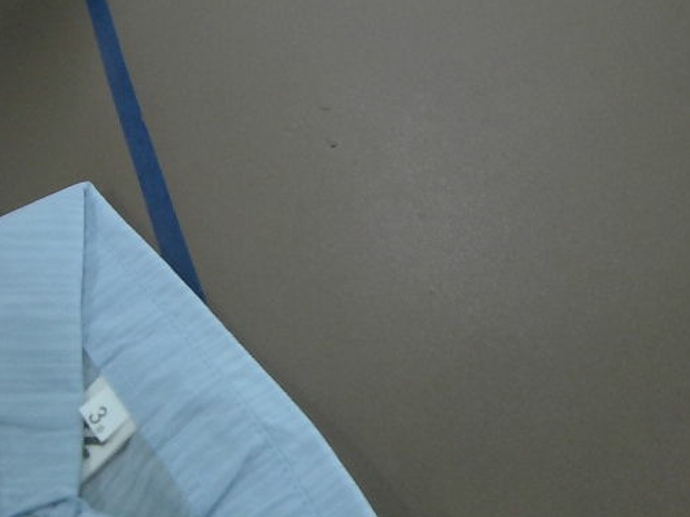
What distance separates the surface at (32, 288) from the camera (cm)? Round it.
around 24cm
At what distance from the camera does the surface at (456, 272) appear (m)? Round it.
around 0.22m
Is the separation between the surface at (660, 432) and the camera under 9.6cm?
no
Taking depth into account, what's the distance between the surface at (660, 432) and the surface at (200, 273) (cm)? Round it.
around 16cm
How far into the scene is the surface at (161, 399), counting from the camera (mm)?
around 209mm
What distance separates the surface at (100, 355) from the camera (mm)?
around 223mm
